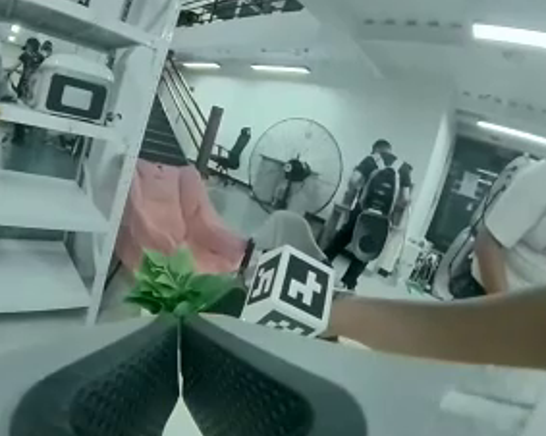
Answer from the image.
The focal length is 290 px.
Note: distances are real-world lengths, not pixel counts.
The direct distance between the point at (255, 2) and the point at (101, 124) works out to 5.07m.
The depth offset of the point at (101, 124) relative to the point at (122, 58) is -0.26m.
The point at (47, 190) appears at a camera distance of 1.17m.
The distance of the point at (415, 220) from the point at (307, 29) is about 3.00m.
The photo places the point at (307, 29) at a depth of 3.56m.
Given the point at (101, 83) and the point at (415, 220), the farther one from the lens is the point at (415, 220).
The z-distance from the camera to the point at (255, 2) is 4.57m.
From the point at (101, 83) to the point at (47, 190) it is 0.67m.
